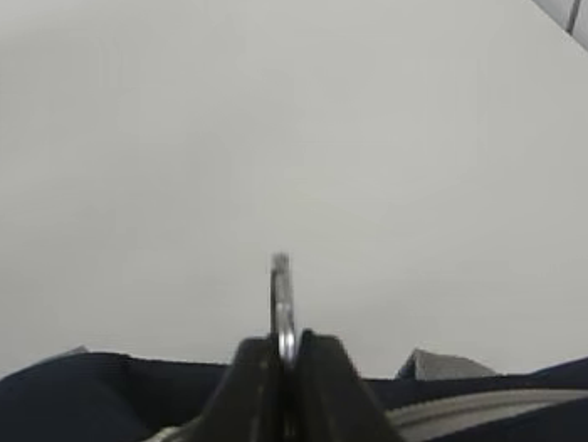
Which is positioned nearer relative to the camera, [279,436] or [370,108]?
[279,436]

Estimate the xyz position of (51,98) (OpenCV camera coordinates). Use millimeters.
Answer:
(-152, -77, 519)

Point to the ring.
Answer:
(284, 293)

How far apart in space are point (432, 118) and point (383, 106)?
3.0 centimetres

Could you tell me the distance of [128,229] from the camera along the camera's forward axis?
45.3 centimetres

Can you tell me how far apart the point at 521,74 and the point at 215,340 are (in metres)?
0.249

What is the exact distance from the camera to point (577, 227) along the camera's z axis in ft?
1.413

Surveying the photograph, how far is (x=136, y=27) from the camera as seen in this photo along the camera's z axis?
554 mm

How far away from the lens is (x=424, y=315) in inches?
15.97

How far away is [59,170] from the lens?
18.95 inches

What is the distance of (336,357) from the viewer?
10.8cm

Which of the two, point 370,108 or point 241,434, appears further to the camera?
point 370,108

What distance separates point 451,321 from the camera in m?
0.402

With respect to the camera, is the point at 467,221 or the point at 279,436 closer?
the point at 279,436

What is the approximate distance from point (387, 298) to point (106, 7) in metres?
0.299

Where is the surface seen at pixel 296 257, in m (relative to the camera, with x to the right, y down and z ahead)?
(0.001, 0.019, 0.433)

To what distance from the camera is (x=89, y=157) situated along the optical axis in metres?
0.486

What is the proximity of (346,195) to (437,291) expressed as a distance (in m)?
0.078
